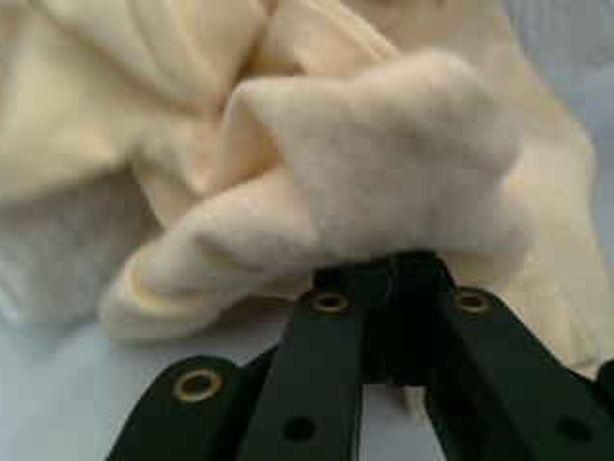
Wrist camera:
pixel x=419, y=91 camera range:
0.065 m
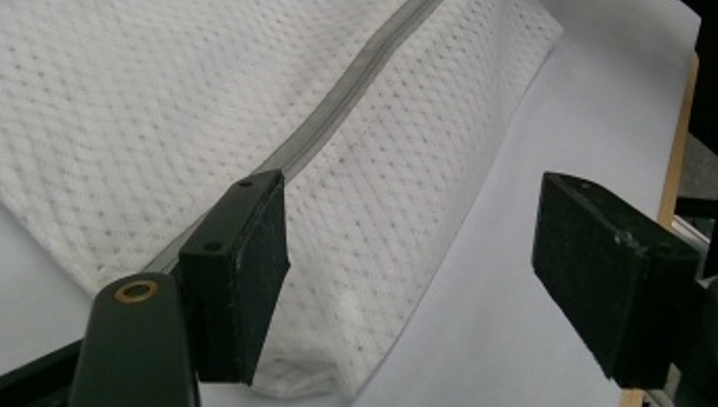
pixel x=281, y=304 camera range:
0.155 m
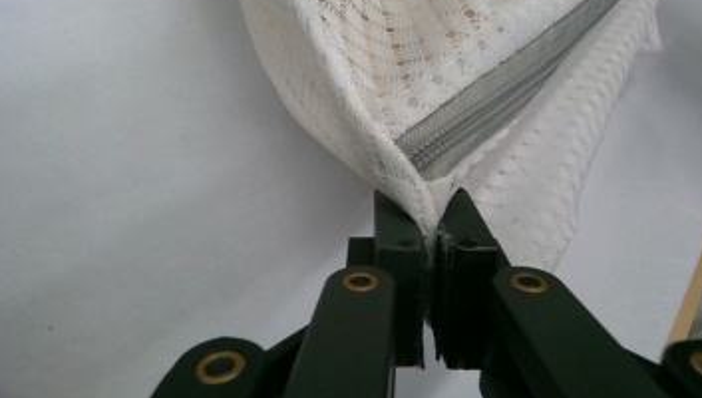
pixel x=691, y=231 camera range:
0.239 m
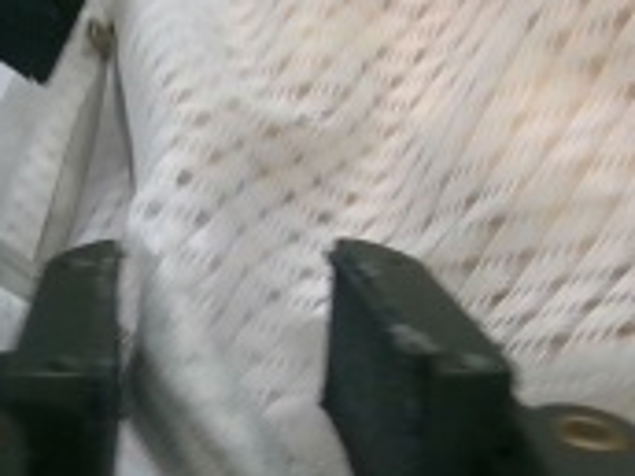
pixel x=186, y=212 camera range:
0.109 m
